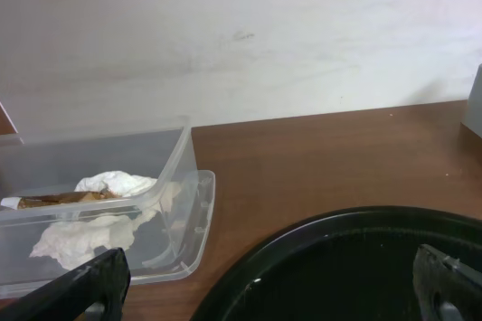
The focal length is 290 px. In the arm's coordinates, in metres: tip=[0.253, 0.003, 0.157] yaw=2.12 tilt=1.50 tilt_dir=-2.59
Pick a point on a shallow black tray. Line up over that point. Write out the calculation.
Shallow black tray: pixel (327, 271)
Spot straight below the gripper: below the picture
Gap right in the picture: about 0.039 m
Gap up in the picture: about 0.126 m
Picture right, in the arm's axes = (cos(yaw), sin(yaw)) = (cos(2.12), sin(2.12)) = (-0.522, 0.853)
Picture up, in the arm's axes = (-sin(yaw), cos(yaw)) = (-0.853, -0.522)
Move = gap right * picture right + gap up * picture up = 0.039 * (-0.522, 0.853) + 0.126 * (-0.853, -0.522) = (-0.128, -0.033) m
Target = tip + move = (0.253, 0.003) + (-0.128, -0.033) = (0.125, -0.030) m
Distance to move = sqrt((-0.128)^2 + (-0.033)^2) = 0.132 m
Lined up before moving (within 0.02 m)? 0.132 >= 0.02, so no
